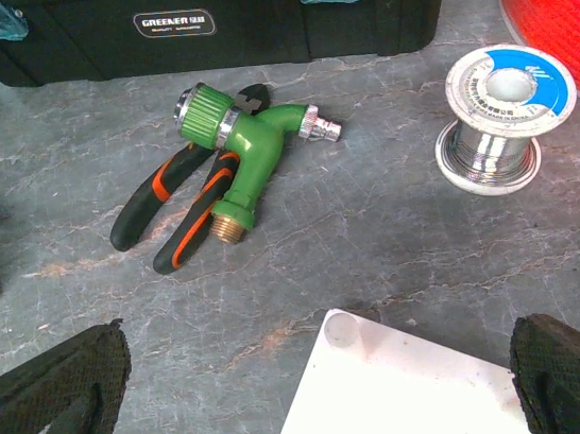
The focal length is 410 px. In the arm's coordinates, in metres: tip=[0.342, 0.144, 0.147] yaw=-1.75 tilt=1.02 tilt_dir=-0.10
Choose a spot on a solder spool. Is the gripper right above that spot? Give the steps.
Solder spool: pixel (511, 92)
Going straight down, the gripper lands at: (345, 397)
Error right in the picture: about 0.097 m
Error up in the picture: about 0.141 m
Picture right, in the arm's axes = (cos(yaw), sin(yaw)) = (cos(-1.75), sin(-1.75)) = (-0.178, -0.984)
Picture up, in the arm's axes = (-sin(yaw), cos(yaw)) = (0.984, -0.178)
Move = error right * picture right + error up * picture up = 0.097 * (-0.178, -0.984) + 0.141 * (0.984, -0.178) = (0.121, -0.121) m
Goal = tip + move = (0.342, 0.144) + (0.121, -0.121) = (0.463, 0.023) m
Length of the move = sqrt(0.121^2 + (-0.121)^2) = 0.171 m
Lined up (within 0.02 m)? 0.171 >= 0.02, so no
